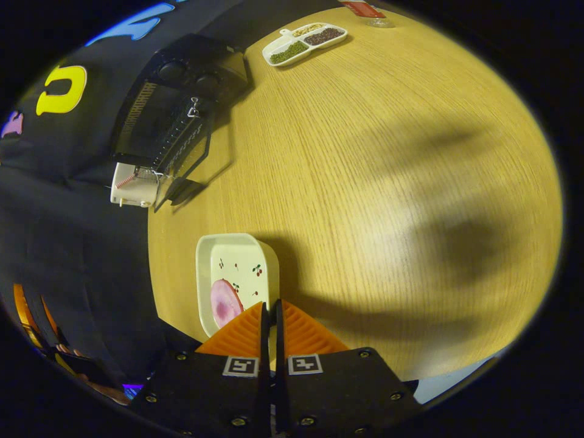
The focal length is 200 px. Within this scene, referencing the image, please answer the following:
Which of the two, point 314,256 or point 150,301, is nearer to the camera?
point 314,256

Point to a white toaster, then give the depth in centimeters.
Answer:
(134, 190), 44.4 centimeters

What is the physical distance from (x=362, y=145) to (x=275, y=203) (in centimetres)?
10.9

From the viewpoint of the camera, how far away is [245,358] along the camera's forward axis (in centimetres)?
6.2

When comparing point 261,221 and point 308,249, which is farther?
point 261,221

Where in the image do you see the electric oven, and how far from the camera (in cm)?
[170,115], 30.1 cm

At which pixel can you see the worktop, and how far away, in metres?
(377, 182), 0.138 metres

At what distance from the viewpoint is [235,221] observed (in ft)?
0.790

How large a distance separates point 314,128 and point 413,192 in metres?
0.119

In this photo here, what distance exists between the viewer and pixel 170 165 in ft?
1.166

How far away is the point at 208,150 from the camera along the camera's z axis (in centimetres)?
22.3

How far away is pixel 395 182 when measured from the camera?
0.129 meters

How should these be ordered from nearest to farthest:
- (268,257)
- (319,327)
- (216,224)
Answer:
(319,327) → (268,257) → (216,224)

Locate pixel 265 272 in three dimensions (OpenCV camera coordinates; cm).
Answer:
(-1.9, 4.5, 13.8)

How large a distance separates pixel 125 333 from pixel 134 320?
0.128 m

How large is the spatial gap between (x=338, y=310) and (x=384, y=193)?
0.112 metres

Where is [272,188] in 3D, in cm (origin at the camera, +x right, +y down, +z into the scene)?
(-2.1, -3.8, 20.6)

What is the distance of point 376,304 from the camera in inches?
4.90

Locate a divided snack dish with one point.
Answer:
(305,44)

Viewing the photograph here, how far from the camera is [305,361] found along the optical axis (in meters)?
0.062

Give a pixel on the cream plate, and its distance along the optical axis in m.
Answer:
(236, 255), 0.197 m

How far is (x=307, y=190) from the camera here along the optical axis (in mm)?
178
